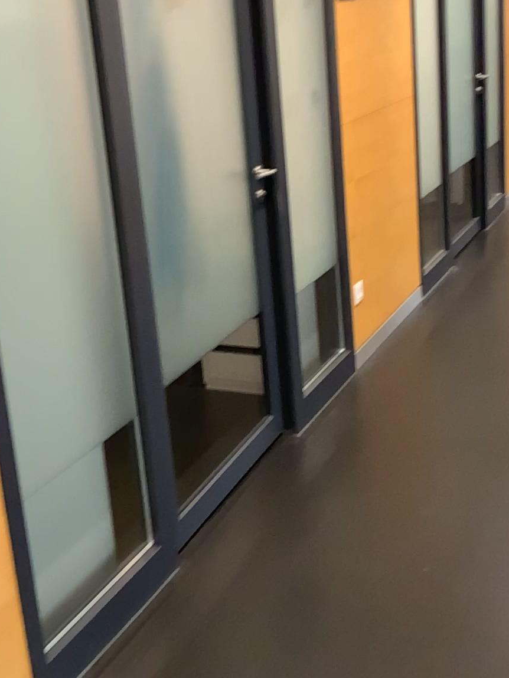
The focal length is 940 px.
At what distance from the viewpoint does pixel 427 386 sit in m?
3.95

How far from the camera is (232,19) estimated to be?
3061 millimetres

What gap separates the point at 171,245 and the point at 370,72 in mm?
1824

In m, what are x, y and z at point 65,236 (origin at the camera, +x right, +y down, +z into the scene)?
(-0.48, -0.26, 2.37)

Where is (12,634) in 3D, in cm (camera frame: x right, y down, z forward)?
(-56, 68, 224)

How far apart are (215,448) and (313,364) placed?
58 cm

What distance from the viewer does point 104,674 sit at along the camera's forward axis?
7.96 feet

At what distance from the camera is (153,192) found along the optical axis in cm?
272

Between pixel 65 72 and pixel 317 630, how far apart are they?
1.56 m

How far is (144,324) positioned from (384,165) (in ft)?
6.76

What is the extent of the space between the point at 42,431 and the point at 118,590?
0.54m

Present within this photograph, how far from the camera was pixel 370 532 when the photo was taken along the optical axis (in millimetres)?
2934

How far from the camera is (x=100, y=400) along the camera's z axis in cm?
257

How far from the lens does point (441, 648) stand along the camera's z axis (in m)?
2.42

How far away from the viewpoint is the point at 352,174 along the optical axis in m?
4.26

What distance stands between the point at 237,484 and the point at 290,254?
2.87 feet

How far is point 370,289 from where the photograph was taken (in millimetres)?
4409

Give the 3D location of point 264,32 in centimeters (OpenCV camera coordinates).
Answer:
(3, -107, 320)
